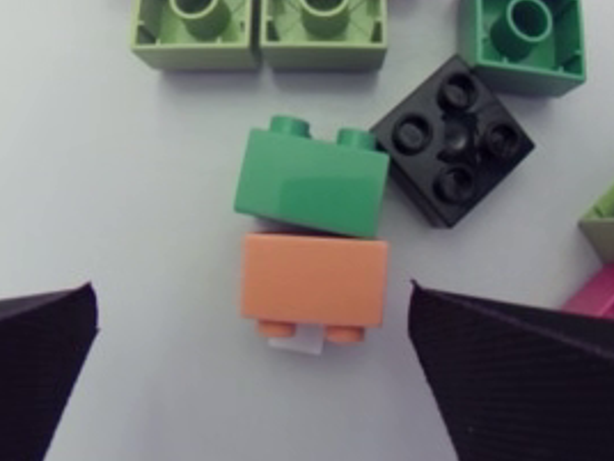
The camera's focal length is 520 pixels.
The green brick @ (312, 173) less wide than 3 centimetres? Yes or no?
yes
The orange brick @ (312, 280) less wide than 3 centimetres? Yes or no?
yes
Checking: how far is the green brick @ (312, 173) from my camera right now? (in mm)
approx. 112 millimetres
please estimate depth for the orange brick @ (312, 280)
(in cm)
approx. 10.9 centimetres
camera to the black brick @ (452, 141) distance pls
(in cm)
approx. 12.1 centimetres
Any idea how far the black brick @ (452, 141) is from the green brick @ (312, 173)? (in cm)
approx. 3.8 centimetres
